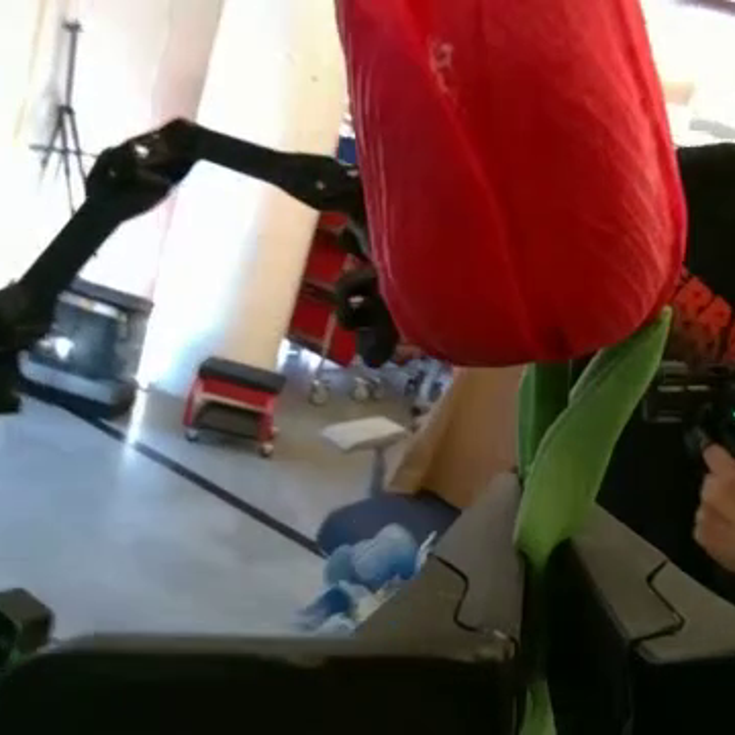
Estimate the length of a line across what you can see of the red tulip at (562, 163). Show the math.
True size ≈ 3.8 cm
Endpoints: (366, 192), (673, 147)
Size in the image = sqrt((673 - 366)^2 + (192 - 147)^2) = 310 px
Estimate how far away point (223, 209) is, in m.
3.321
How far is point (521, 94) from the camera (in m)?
0.074
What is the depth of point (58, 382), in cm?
310.0
